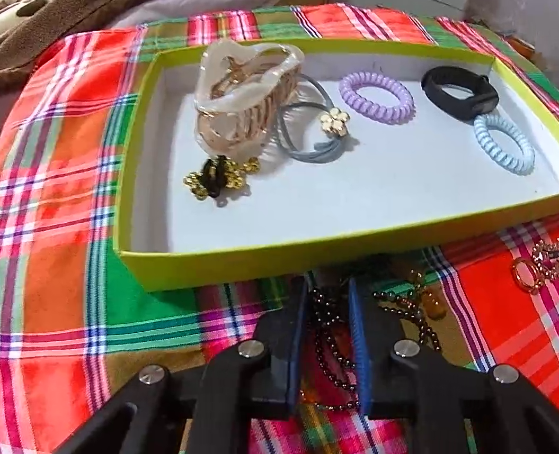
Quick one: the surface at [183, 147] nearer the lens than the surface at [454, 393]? no
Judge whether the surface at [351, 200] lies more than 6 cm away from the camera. yes
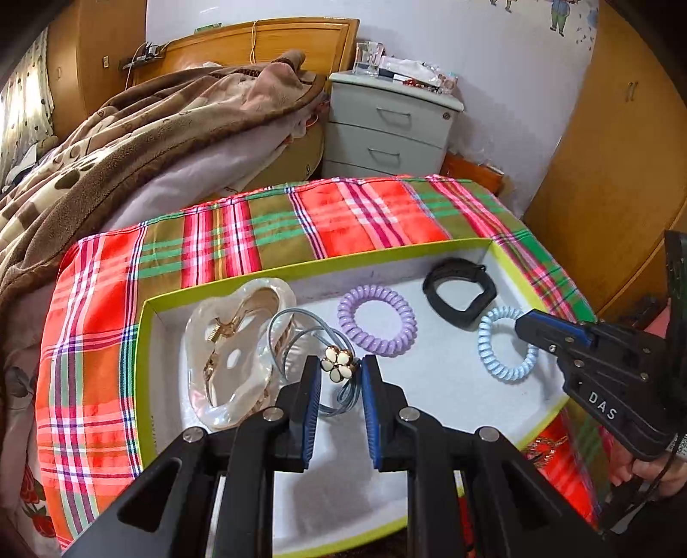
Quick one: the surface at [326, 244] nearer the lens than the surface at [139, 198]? yes
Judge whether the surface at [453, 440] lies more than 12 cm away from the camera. no
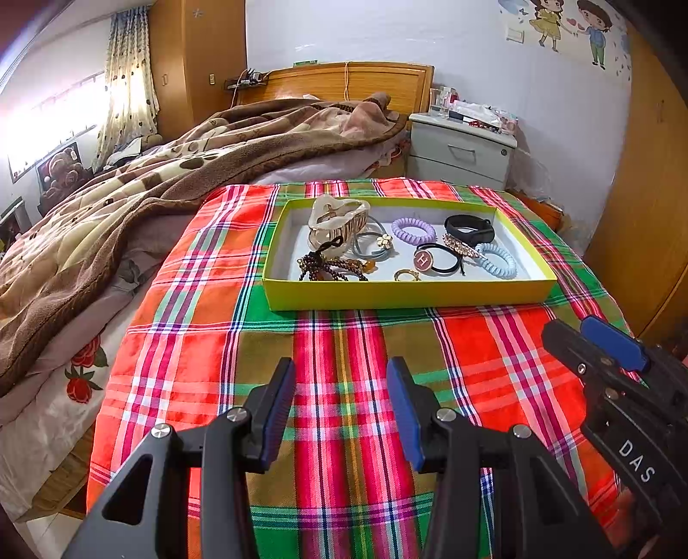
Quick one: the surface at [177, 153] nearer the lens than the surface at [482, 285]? no
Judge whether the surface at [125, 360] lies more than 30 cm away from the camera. no
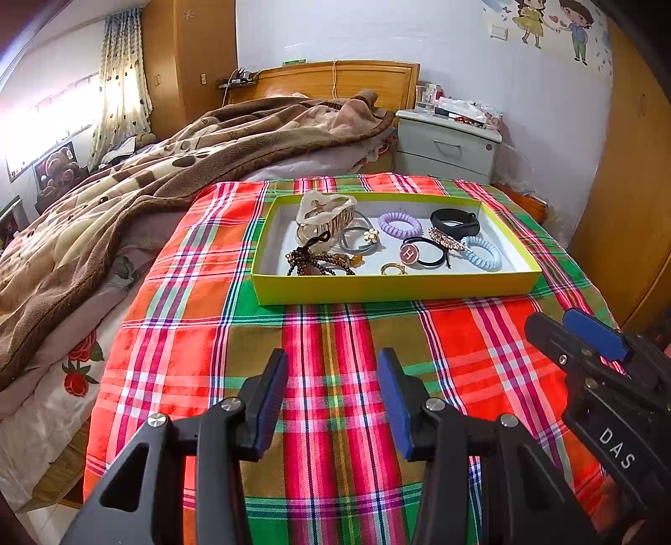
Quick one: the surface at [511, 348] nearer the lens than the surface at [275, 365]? no
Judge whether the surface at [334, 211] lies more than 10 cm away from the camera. yes
